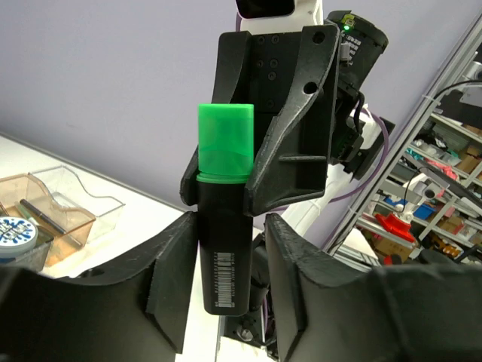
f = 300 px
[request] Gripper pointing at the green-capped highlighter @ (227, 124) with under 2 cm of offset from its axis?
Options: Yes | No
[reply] No
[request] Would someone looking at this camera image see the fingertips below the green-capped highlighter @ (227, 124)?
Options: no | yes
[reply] yes
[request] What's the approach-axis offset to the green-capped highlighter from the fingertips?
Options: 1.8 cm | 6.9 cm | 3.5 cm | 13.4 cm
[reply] 1.8 cm
